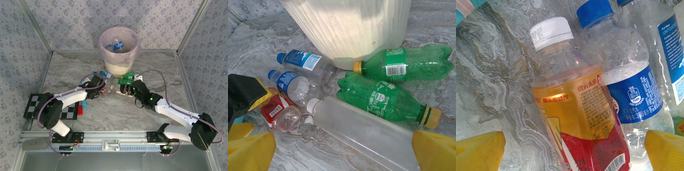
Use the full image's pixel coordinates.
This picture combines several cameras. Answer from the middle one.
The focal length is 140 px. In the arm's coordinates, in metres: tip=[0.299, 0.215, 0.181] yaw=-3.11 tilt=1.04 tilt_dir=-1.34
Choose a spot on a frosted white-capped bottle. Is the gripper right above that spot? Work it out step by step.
Frosted white-capped bottle: at (363, 131)
Spot straight below the gripper: (372, 154)
Error right in the image: about -0.007 m
Error up in the image: about 0.028 m
Image right, in the arm's axes = (cos(yaw), sin(yaw)) = (cos(-3.11), sin(-3.11)) = (-1.000, -0.032)
Image up, in the arm's axes = (-sin(yaw), cos(yaw)) = (0.032, -1.000)
Move = error right * image right + error up * image up = -0.007 * (-1.000, -0.032) + 0.028 * (0.032, -1.000) = (0.008, -0.028) m
Target = tip + move = (0.299, 0.215) + (0.008, -0.028) = (0.307, 0.187) m
Distance to move = sqrt(0.008^2 + (-0.028)^2) = 0.029 m
Lined up (within 0.02 m)? 0.029 >= 0.02, so no
